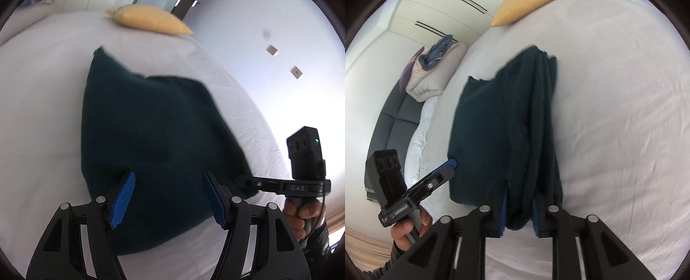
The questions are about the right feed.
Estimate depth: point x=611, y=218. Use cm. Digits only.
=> 9.1
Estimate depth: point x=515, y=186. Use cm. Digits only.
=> 10.2
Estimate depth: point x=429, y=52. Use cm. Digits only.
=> 72.4
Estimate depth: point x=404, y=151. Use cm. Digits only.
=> 100.2
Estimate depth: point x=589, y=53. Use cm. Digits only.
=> 15.0
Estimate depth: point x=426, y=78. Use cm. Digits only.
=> 82.3
